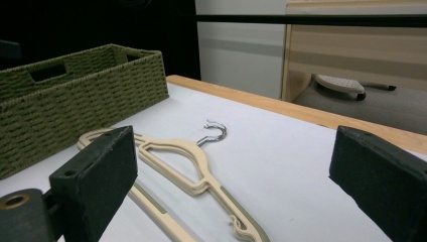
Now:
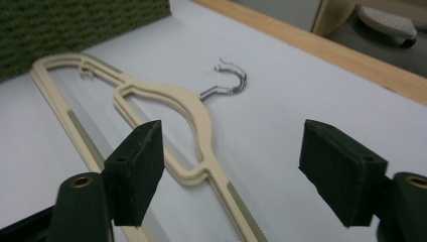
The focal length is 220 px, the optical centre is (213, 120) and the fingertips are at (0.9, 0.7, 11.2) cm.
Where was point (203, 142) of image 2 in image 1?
[202, 167]
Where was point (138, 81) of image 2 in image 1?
[154, 139]
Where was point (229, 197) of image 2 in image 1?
[222, 194]
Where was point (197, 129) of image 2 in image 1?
[198, 162]
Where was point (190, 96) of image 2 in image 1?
[190, 144]
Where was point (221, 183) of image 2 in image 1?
[216, 187]
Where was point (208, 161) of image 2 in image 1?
[207, 177]
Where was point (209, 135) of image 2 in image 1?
[206, 163]
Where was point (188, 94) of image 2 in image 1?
[189, 143]
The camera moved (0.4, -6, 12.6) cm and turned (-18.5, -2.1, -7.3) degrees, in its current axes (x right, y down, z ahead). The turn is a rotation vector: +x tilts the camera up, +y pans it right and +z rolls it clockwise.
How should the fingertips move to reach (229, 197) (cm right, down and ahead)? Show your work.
Match in image 1: (222, 194)
Lens distortion: small
Without the rotation = (222, 194) rotated by (18.5, 2.1, 7.3) degrees = (225, 122)
Disparity in y = 122 - 197 = -75 px
Pixels from centre = 122 - 120 = 2 px
Depth = (focal length × move down - pixels from centre × move ahead) / disparity = (220 × (-6) - 2 × 12.6) / (-75) = (-1320 - 25.2) / (-75) = -1345.2 / (-75) = 17.9 cm
Right of the camera = (x - centre x) × depth / focal length = (229 - 213) × 17.9 / 220 = 1.3 cm
Down from the camera = (y - centre y) × depth / focal length = (197 - 120) × 17.9 / 220 = 6.3 cm
Offset = (right, down, depth) - fingertips = (1.3, 6.3, 17.9) - (0.9, 0.7, 11.2) = (0.4, 5.6, 6.7) cm
Between the fingers? no
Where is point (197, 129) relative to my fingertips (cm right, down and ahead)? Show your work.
Match in image 1: (198, 162)
Lens distortion: small
Without the rotation = (198, 162) rotated by (18.5, 2.1, 7.3) degrees = (206, 89)
Disparity in y = 89 - 129 = -40 px
Pixels from centre = 89 - 120 = -31 px
Depth = (focal length × move down - pixels from centre × move ahead) / disparity = (220 × (-6) - (-31) × 12.6) / (-40) = (-1320 - (-390.6)) / (-40) = -929.4 / (-40) = 23.2 cm
Right of the camera = (x - centre x) × depth / focal length = (197 - 213) × 23.2 / 220 = -1.7 cm
Down from the camera = (y - centre y) × depth / focal length = (129 - 120) × 23.2 / 220 = 0.9 cm
Offset = (right, down, depth) - fingertips = (-1.7, 0.9, 23.2) - (0.9, 0.7, 11.2) = (-2.6, 0.2, 12.0) cm
Between the fingers? no
